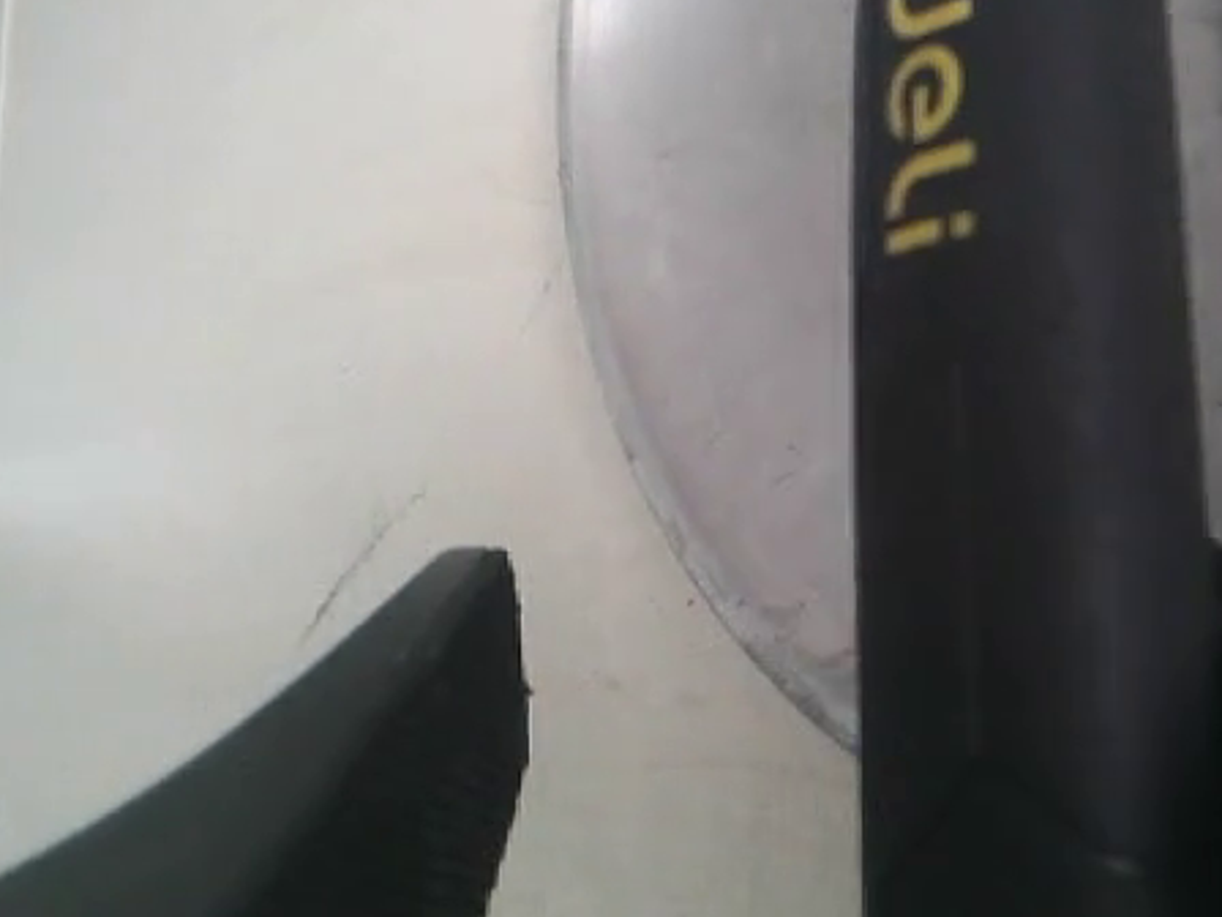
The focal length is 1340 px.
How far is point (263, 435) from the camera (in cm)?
33.5
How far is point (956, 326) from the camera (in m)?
0.096
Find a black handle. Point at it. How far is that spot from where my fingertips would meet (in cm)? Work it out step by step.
Where the fingertips would meet: at (831, 644), depth: about 12.0 cm
Black handle: at (1024, 345), depth: about 9.3 cm
Ahead = object depth - fingertip depth = 9.3 - 12.0 = -2.7 cm
Right of the fingertips: about 1.3 cm
Down from the fingertips: about -2.8 cm
Straight-line distance = sqrt(ahead^2 + right^2 + down^2) = sqrt((-2.7)^2 + 1.3^2 + (-2.8)^2) = 4.1 cm
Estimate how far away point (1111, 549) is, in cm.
9.0
